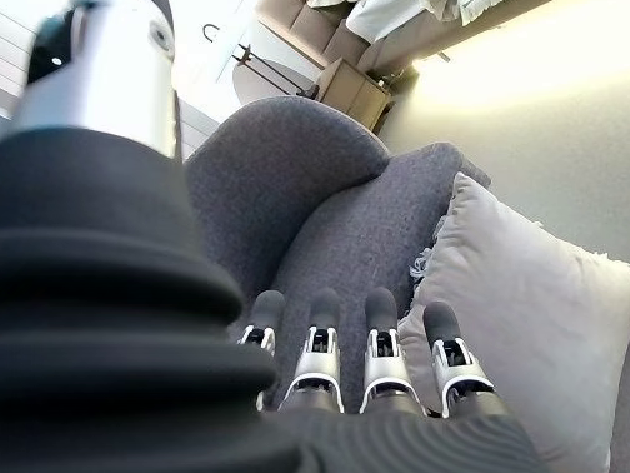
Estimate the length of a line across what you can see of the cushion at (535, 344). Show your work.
Actual span ≈ 36.4 cm
Edges: (421, 282), (618, 389)
Apparent span = sqrt((618 - 421)^2 + (389 - 282)^2) = 224 px
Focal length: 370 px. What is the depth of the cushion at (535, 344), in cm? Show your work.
Distance from the camera = focal length * actual span / apparent span = 370 * 36.4 / 224 = 60.1 cm
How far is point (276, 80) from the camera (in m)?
2.038
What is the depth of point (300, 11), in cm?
204.3
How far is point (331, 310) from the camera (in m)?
0.115
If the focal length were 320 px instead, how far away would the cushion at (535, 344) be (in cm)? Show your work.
Distance from the camera = focal length * actual span / apparent span = 320 * 36.4 / 224 = 52.0 cm
